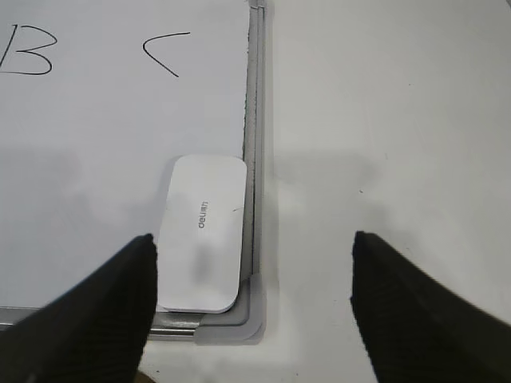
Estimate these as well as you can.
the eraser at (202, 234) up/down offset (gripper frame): 87mm down
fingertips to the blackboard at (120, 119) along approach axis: 292mm
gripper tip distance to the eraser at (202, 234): 178mm
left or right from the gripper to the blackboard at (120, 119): left
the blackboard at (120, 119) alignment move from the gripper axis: 130mm to the left, 39mm down
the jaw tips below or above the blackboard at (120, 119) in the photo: below
